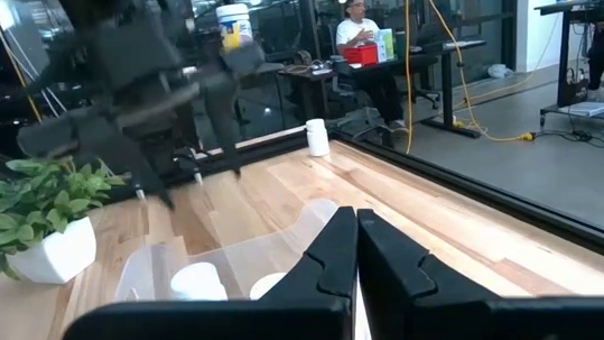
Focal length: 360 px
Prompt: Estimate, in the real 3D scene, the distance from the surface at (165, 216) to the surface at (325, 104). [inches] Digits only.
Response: 88.5

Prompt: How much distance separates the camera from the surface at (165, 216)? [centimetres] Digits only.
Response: 61.1

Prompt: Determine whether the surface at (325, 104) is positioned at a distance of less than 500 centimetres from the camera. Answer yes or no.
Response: Yes

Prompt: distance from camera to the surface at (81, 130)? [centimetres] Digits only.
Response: 26.2

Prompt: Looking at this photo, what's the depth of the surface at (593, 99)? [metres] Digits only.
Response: 3.012

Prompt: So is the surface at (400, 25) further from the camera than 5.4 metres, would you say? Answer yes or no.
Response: No

